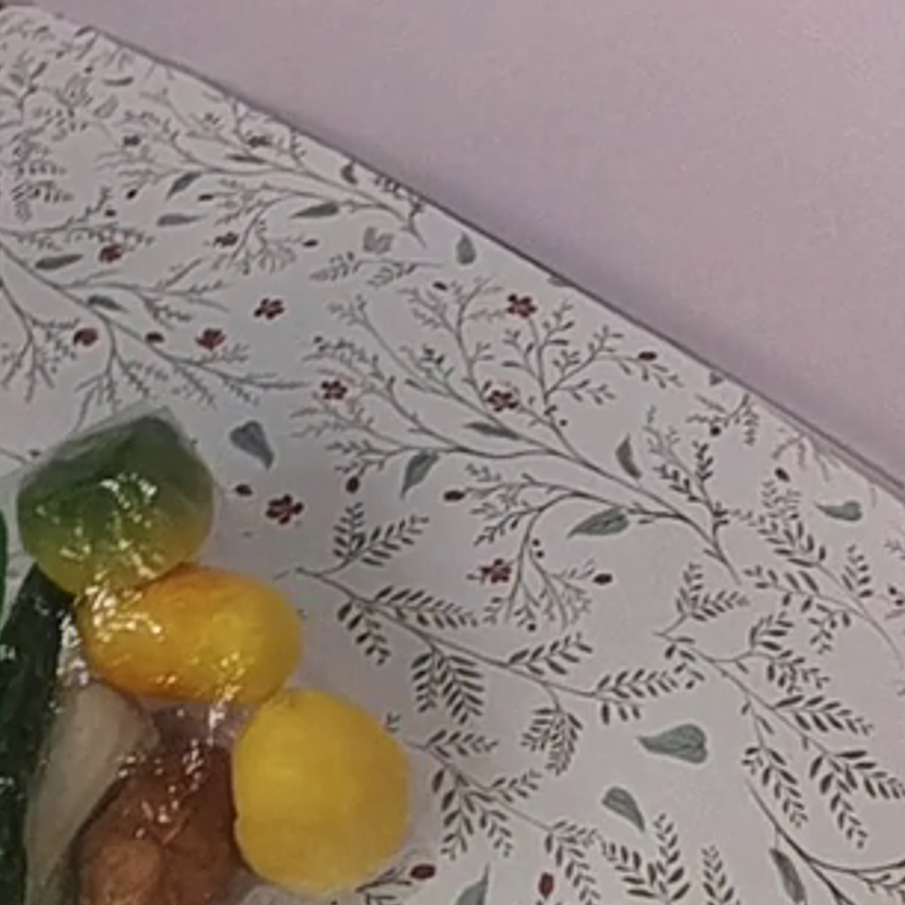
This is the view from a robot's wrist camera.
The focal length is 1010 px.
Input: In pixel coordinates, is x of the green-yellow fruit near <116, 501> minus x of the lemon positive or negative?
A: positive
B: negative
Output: B
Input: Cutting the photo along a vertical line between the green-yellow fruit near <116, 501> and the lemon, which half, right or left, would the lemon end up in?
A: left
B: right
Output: B
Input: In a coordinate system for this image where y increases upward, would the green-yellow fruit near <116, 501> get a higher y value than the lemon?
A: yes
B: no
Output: A
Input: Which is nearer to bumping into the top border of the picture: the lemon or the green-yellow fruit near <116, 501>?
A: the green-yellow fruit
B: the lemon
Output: A
